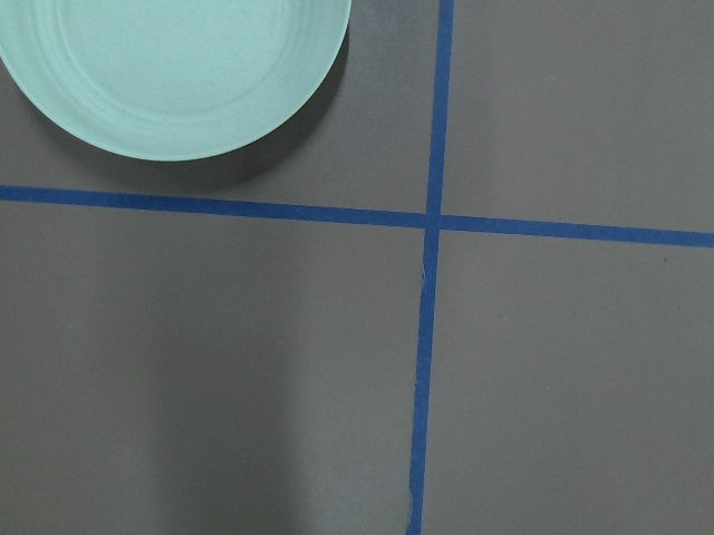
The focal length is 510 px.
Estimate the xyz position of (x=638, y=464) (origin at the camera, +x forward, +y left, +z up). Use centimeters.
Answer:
(36.7, -20.1, -14.2)

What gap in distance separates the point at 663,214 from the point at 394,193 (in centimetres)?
19.2

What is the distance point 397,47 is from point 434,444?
277 mm

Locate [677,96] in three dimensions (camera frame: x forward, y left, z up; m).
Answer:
(0.365, -0.228, 0.121)

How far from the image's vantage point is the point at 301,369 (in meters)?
0.354

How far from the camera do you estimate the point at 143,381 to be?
0.351 meters

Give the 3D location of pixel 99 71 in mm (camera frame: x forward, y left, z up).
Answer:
(345, 173, 130)

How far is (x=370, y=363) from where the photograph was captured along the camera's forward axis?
355 mm

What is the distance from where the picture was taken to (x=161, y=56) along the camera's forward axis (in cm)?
34.7

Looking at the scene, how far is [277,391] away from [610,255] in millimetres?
251

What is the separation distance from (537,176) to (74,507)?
0.395 meters

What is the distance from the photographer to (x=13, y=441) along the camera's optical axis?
0.350 meters

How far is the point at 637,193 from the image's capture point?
0.360 m

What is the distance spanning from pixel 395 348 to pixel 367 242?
0.076 metres

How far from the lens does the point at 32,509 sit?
1.165 ft

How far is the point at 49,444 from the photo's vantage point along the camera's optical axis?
0.352m

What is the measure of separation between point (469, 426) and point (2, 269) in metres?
0.337

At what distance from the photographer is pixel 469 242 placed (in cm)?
35.8
